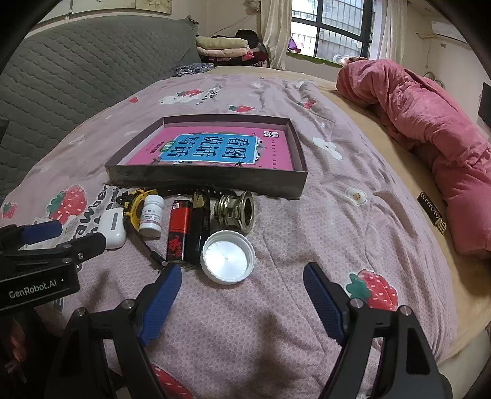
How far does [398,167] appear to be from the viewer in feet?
1.165

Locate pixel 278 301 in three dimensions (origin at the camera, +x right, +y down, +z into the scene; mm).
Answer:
(31, 77, 150)

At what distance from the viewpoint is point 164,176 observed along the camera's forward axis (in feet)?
0.762

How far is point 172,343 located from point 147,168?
0.210 meters

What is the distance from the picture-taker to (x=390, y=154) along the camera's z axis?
39.9 cm

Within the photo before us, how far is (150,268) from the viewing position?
0.170m

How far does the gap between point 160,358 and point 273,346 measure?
0.095 metres

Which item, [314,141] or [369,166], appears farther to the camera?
[314,141]

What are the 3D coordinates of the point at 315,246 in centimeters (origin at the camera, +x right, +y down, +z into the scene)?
(7.0, 3.1, 17.6)

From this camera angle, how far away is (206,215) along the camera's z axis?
200mm

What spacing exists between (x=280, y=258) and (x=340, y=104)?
0.799 m

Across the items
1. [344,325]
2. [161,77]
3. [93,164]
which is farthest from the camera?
[161,77]

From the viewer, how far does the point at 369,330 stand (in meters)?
0.051

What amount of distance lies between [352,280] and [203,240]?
0.158 m

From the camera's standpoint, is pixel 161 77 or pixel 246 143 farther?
pixel 161 77

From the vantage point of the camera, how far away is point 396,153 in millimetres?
412

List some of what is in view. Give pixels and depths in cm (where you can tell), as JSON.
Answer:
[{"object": "cap", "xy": [228, 257], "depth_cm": 17.4}, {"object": "lilac strawberry-print bedsheet", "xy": [307, 221], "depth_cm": 19.8}, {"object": "lighter", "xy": [178, 233], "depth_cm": 19.3}, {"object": "pink quilt", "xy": [430, 129]}]

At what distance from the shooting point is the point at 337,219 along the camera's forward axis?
210 millimetres
